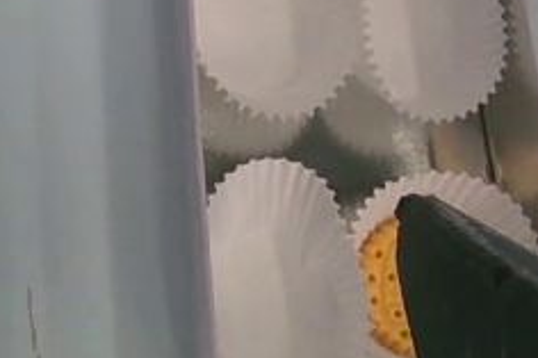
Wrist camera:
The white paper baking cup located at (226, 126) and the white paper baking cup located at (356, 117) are 1.8 inches apart.
